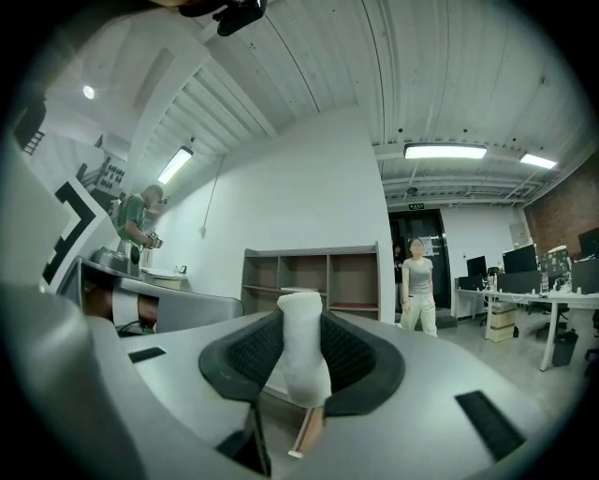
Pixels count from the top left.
Q: how far pixel <268, 178> from pixel <211, 257>
Report lengths in m.
A: 1.02 m
Q: how far pixel <270, 333> from pixel <176, 204>
Report lengths in m.
A: 3.56 m
Q: how far pixel <217, 164> from pixel <303, 323>
Report lengths in m.
A: 2.59 m
